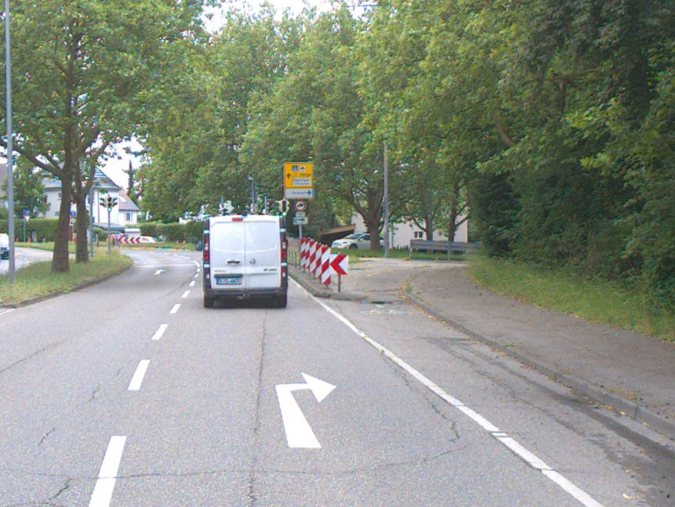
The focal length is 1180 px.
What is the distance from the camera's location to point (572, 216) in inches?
1285

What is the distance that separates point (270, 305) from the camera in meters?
25.9

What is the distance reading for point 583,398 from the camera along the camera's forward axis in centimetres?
1183

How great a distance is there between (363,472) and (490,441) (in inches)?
65.8

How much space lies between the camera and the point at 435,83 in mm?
29379

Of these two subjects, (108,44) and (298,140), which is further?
(298,140)

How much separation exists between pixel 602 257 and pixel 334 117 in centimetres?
4954

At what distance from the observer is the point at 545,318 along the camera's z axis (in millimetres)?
20202

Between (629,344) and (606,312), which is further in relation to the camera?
(606,312)

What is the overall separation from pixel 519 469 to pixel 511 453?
490 mm

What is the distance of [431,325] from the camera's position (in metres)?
21.1

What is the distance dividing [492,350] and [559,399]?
4914 millimetres

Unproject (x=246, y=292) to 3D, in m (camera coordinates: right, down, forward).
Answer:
(-1.91, 0.77, 24.65)

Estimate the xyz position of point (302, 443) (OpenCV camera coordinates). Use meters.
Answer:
(-0.27, 1.38, 9.00)

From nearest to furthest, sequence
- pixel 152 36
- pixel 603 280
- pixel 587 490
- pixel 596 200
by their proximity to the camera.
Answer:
pixel 587 490, pixel 603 280, pixel 596 200, pixel 152 36

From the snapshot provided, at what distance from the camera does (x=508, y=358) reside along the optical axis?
15.9m

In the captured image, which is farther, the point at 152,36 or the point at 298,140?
the point at 298,140

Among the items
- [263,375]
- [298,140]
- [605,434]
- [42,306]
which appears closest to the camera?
[605,434]

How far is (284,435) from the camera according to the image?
937cm

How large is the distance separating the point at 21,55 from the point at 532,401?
29.0 meters

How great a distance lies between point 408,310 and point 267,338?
7.29 metres

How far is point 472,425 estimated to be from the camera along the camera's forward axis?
1018 centimetres

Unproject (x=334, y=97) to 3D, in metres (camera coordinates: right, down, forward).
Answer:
(-0.25, -9.52, 76.01)
